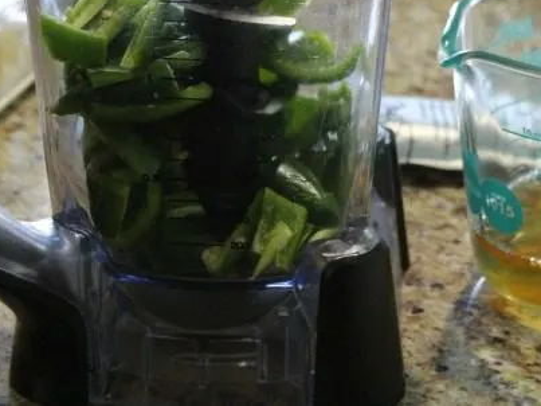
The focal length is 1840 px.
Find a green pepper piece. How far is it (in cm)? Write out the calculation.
Pixel: (152, 109)
Edge pixels: (91, 117), (211, 94)
Apparent size = √((211 − 91)² + (117 − 94)²) = 122 px
Actual size ≈ 4.4 cm
Depth = focal length × actual size / apparent size = 1840 × 4.4 / 122 = 66.4 cm
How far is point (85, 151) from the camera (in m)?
0.685
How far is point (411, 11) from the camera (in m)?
1.060
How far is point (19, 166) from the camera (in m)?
0.864
